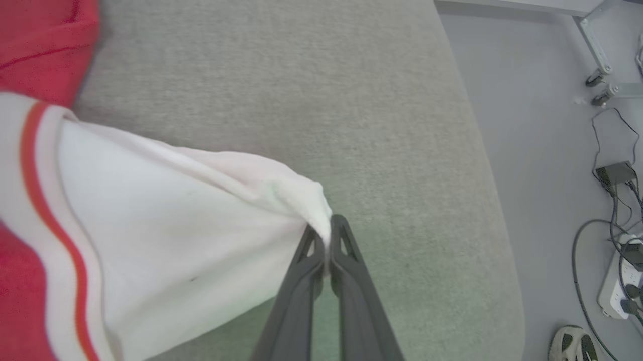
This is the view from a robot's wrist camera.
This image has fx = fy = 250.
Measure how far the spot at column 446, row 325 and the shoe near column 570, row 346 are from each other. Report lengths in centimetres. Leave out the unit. 60.0
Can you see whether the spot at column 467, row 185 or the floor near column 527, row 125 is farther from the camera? floor near column 527, row 125
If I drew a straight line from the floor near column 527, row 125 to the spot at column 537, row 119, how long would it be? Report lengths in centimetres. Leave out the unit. 4.9
